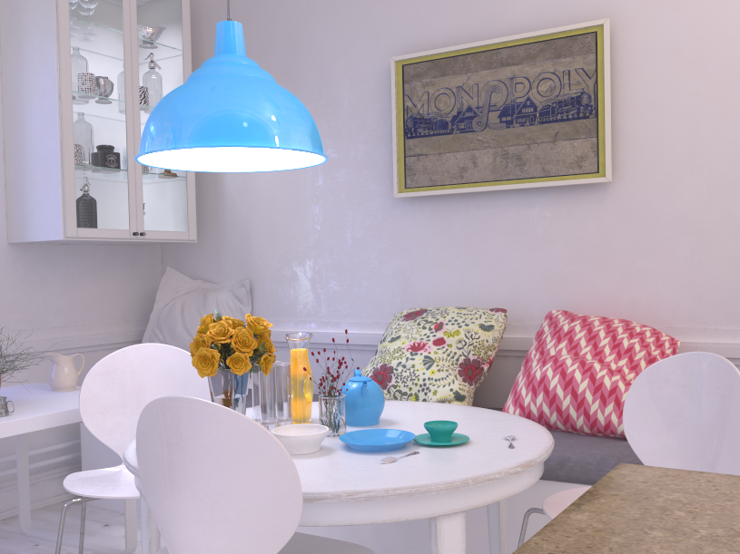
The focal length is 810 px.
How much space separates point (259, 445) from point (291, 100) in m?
1.13

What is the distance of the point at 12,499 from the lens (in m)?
3.67

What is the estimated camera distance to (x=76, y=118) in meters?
3.56

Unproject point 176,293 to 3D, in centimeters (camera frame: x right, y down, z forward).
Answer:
(-103, 9, 427)

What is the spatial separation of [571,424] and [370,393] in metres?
0.88

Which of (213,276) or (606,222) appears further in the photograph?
(213,276)

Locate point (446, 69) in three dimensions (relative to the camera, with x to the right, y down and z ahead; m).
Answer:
(0.33, -0.90, 3.49)

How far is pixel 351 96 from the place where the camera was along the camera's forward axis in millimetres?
3821

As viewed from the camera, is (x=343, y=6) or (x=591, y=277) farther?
(x=343, y=6)

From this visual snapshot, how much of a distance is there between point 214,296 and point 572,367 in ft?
6.84

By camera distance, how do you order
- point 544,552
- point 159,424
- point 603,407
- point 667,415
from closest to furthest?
point 544,552 < point 159,424 < point 667,415 < point 603,407

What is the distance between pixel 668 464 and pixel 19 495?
260cm

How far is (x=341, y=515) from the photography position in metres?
1.65

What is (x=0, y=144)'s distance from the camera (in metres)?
3.68

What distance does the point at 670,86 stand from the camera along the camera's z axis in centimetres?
307

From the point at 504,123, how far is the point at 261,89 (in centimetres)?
141

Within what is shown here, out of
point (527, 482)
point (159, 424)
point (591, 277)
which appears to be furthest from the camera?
point (591, 277)

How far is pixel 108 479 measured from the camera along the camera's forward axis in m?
2.54

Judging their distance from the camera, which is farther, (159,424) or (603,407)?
(603,407)

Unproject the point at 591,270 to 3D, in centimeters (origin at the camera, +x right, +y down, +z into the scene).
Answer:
(89, -3, 324)

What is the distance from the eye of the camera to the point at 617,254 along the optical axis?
3.18m

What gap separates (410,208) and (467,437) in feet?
5.76

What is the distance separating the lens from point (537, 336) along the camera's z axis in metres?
3.12
